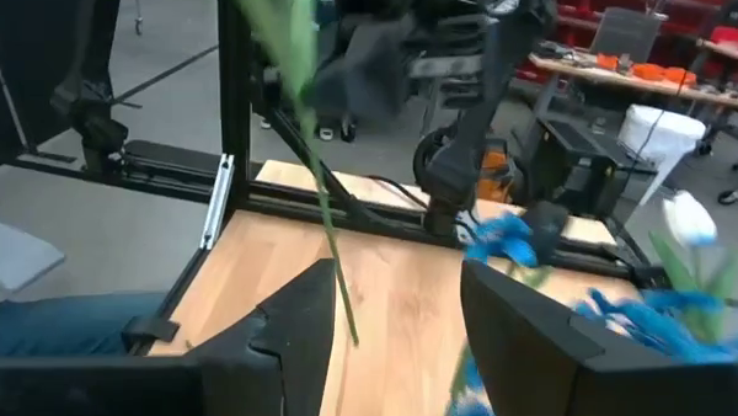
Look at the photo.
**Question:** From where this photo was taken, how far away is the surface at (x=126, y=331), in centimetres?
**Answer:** About 46.6 centimetres

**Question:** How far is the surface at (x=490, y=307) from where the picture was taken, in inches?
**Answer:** About 3.4 inches

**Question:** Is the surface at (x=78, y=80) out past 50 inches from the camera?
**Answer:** No

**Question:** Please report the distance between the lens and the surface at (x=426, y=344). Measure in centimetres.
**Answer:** About 53.6 centimetres

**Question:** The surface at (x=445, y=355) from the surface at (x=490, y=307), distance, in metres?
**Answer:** About 0.480 metres

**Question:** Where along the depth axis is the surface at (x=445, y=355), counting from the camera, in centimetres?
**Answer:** About 52.7 centimetres

